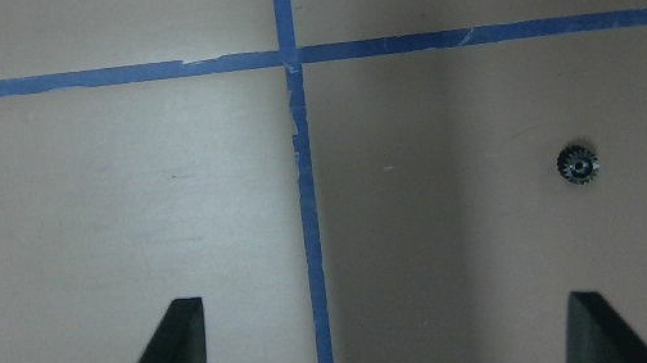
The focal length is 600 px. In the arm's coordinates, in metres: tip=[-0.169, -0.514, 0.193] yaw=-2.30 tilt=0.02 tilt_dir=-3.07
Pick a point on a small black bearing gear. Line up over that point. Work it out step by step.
Small black bearing gear: at (579, 166)
Going straight down, the gripper lands at: (353, 147)
Offset right in the picture ≈ 0.137 m
Offset up in the picture ≈ -0.016 m
Picture right, in the arm's axes = (cos(yaw), sin(yaw)) = (cos(-2.30), sin(-2.30)) = (-0.666, -0.746)
Picture up, in the arm's axes = (-sin(yaw), cos(yaw)) = (0.746, -0.666)
Move = offset right × picture right + offset up × picture up = 0.137 × (-0.666, -0.746) + (-0.016) × (0.746, -0.666) = (-0.103, -0.092) m
Goal = tip + move = (-0.169, -0.514) + (-0.103, -0.092) = (-0.272, -0.606) m
Distance to move = √((-0.103)² + (-0.092)²) = 0.138 m
Already lined up (within 0.02 m)? 0.138 ≥ 0.02, so no
